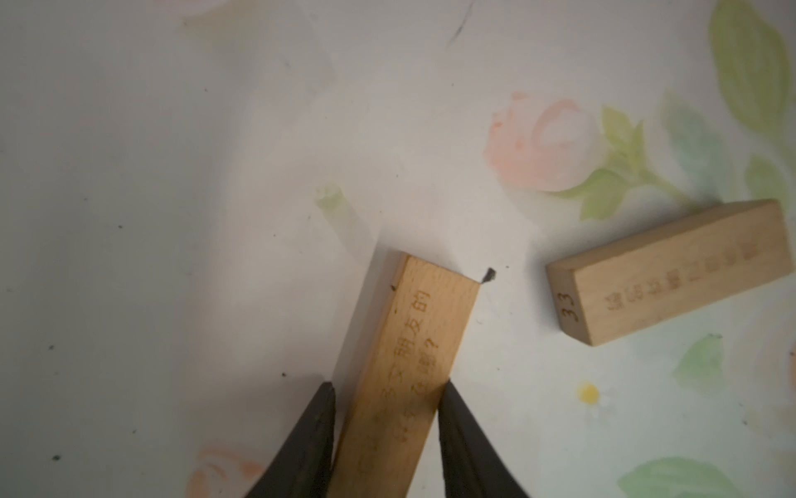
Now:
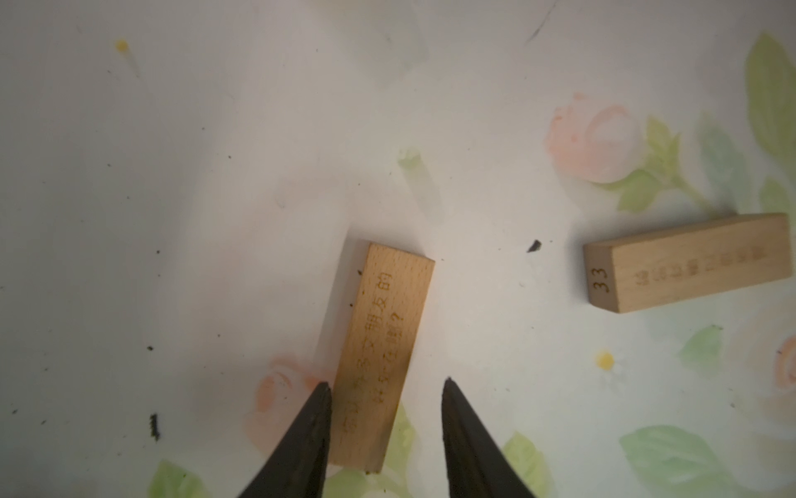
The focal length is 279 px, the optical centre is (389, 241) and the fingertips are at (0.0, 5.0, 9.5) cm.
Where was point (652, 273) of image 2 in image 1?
[625, 293]
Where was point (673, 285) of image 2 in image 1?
[653, 304]
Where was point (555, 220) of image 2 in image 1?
[510, 242]
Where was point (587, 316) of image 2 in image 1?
[560, 347]
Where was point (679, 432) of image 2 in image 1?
[686, 462]
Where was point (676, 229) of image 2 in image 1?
[651, 234]
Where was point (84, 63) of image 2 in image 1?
out of view
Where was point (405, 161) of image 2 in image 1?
[324, 201]
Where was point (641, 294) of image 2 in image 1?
[615, 320]
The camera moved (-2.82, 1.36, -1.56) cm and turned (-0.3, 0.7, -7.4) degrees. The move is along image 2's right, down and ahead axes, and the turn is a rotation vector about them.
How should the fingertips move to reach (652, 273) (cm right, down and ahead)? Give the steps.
Same point in image 1: (625, 293)
Lens distortion: small
With the camera's turn undone = (625, 293) rotated by (0.3, -0.7, 7.4) degrees = (611, 320)
Shift in y = 320 − 273 = 47 px
Pixels from centre = 320 − 241 = 79 px
Depth = (focal length × move down − pixels from centre × move ahead) / shift = (279 × 1.36 − 79 × (-1.56)) / 47 = (379.44 − (-123.24)) / 47 = 502.68 / 47 = 10.7 cm
Right of the camera = (x − centre x) × depth / focal length = (652 − 389) × 10.7 / 279 = 10.1 cm
Down from the camera = (y − centre y) × depth / focal length = (273 − 241) × 10.7 / 279 = 1.2 cm
From the fingertips = (right, down, depth) − fingertips = (10.1, 1.2, 10.7) − (0.0, 5.0, 9.5) = (10.1, -3.8, 1.2) cm
Would the fingertips close on that exact spot? no
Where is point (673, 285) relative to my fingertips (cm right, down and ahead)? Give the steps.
Same point in image 1: (653, 304)
Lens distortion: small
With the camera's turn undone = (653, 304) rotated by (0.3, -0.7, 7.4) degrees = (636, 335)
Shift in y = 335 − 285 = 50 px
Pixels from centre = 335 − 241 = 94 px
Depth = (focal length × move down − pixels from centre × move ahead) / shift = (279 × 1.36 − 94 × (-1.56)) / 50 = (379.44 − (-146.64)) / 50 = 526.08 / 50 = 10.5 cm
Right of the camera = (x − centre x) × depth / focal length = (673 − 389) × 10.5 / 279 = 10.7 cm
Down from the camera = (y − centre y) × depth / focal length = (285 − 241) × 10.5 / 279 = 1.7 cm
From the fingertips = (right, down, depth) − fingertips = (10.7, 1.7, 10.5) − (0.0, 5.0, 9.5) = (10.7, -3.3, 1.0) cm
Would the fingertips close on that exact spot? no
